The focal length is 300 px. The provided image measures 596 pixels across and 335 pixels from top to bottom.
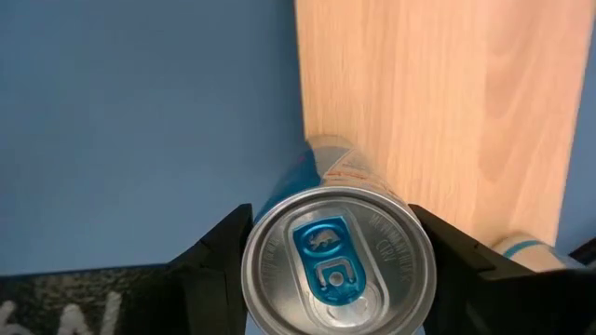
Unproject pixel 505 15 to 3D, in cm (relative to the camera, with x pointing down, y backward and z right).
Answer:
(-10.1, -19.7, 13.4)

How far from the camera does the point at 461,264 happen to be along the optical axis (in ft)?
0.227

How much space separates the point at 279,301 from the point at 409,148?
0.167m

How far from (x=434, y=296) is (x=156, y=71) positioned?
0.726 feet

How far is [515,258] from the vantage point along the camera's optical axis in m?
0.226

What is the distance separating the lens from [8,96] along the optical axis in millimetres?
210

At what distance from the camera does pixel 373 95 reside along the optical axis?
0.666 feet

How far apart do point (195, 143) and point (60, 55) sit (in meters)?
0.108

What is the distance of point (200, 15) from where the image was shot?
0.211 metres

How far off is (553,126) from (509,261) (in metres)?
0.211

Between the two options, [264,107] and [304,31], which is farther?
[264,107]

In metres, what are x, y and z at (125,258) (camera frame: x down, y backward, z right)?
(0.074, -0.248, -0.146)

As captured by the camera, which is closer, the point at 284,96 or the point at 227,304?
the point at 227,304

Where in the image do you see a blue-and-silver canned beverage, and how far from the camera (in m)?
(340,265), 0.077 m

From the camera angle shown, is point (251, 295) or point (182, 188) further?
point (182, 188)

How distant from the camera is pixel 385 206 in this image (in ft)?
0.255

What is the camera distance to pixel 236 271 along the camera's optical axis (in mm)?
71

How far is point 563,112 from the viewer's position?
21.8 cm
